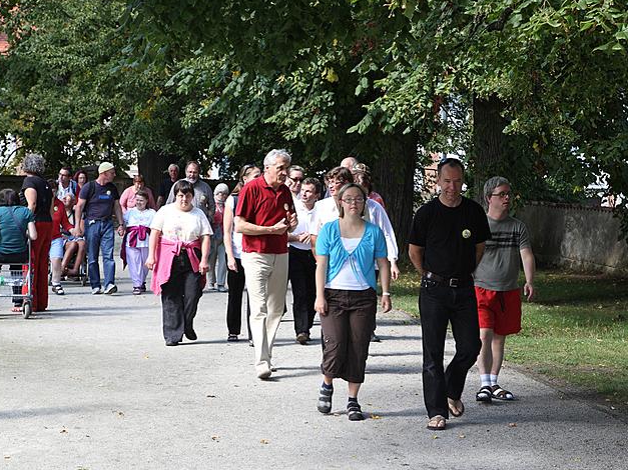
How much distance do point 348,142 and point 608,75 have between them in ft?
38.1

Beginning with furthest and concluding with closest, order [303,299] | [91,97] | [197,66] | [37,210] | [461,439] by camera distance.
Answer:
[91,97]
[197,66]
[37,210]
[303,299]
[461,439]

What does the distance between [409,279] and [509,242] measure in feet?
39.8

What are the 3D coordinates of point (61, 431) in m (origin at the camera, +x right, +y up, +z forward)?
(-1.54, -1.20, 8.24)

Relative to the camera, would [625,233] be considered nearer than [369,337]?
No

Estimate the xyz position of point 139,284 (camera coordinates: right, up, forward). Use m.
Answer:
(-2.41, -0.69, 18.67)

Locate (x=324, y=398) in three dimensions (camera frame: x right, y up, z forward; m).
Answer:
(0.07, -1.11, 9.11)

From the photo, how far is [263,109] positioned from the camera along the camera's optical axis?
23.2m

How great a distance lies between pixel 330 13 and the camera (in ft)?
37.4

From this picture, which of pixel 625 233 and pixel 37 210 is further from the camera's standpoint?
pixel 625 233

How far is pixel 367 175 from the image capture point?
39.5 ft

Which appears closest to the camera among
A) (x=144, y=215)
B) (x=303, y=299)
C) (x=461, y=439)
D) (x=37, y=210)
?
(x=461, y=439)

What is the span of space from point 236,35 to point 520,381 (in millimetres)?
3610

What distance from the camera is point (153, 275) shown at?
43.2 ft

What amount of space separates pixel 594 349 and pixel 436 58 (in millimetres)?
3409

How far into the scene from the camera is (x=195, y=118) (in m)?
24.8

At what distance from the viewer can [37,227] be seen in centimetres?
1589

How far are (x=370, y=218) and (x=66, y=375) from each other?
9.77ft

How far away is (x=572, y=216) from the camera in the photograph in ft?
85.7

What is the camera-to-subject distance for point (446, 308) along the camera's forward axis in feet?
28.7

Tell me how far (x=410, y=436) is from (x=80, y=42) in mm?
25153

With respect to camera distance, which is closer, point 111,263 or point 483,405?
point 483,405

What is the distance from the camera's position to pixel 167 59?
36.8 feet
